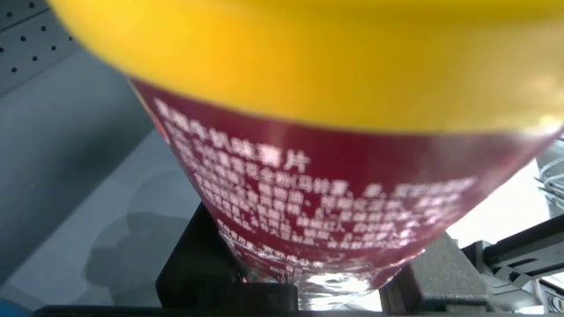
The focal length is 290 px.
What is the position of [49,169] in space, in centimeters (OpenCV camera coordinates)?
(-21.5, 0.5, 26.5)

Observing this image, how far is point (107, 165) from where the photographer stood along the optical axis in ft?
0.93

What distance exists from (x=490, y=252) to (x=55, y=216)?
1.280 feet

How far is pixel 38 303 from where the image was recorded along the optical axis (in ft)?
0.68

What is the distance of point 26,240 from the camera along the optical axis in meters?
0.23

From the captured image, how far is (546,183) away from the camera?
0.69m

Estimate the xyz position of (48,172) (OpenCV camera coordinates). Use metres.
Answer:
(-0.215, 0.007, 0.263)

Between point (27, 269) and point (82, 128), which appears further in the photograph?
point (82, 128)

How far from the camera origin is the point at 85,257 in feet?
0.76

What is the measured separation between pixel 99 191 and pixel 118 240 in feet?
0.18

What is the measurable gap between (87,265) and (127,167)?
97 mm

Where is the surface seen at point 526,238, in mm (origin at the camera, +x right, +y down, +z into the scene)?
(205, 61, 238)

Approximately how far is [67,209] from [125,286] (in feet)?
0.29

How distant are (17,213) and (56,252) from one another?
0.05 metres

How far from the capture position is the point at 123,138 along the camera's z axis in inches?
12.07

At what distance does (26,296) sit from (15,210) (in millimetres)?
75

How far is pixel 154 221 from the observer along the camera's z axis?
0.860 feet

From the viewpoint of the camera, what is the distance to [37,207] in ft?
0.80

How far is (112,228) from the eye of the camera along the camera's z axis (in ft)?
0.82
